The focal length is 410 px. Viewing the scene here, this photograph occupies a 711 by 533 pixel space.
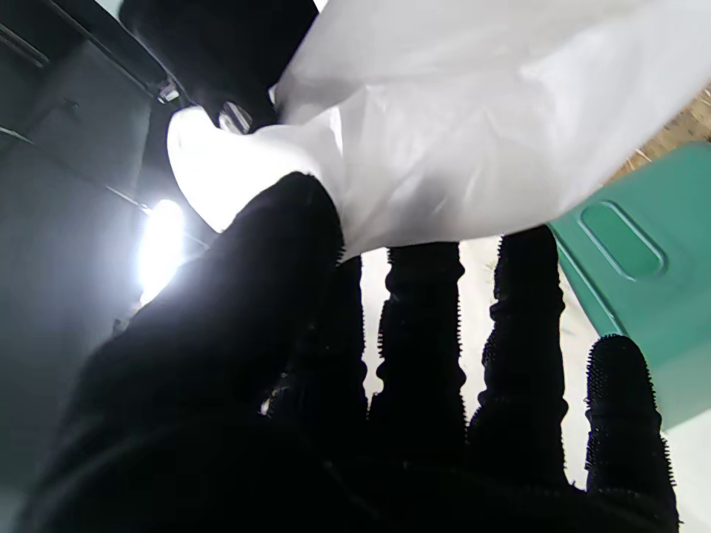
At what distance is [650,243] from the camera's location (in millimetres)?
263

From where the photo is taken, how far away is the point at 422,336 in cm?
11.4

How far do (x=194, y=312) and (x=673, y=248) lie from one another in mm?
307

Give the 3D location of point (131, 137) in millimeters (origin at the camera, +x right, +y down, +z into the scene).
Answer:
(-1830, -1062, 3529)

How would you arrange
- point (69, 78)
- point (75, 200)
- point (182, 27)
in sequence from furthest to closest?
point (69, 78), point (75, 200), point (182, 27)

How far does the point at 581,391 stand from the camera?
0.592 meters

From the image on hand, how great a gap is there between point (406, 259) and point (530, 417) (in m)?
0.055

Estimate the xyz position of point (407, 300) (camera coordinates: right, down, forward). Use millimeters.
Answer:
(16, 10, 117)

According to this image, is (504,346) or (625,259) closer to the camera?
(504,346)

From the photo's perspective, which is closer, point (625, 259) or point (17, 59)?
point (625, 259)

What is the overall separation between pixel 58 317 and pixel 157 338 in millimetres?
2911

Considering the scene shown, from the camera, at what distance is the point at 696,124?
0.984 ft

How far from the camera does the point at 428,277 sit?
117 mm

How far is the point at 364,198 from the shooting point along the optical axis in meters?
0.107

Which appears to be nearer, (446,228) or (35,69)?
(446,228)

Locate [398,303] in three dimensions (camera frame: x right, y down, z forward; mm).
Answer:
(13, 11, 119)

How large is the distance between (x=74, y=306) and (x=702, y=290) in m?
2.967

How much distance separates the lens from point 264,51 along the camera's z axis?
14.6cm

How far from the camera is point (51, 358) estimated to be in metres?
2.306

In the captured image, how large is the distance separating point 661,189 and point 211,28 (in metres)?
0.313

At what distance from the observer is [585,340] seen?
2.042ft

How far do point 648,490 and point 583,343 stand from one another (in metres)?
0.609

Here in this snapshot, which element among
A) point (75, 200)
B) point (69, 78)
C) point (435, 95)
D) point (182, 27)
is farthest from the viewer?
point (69, 78)
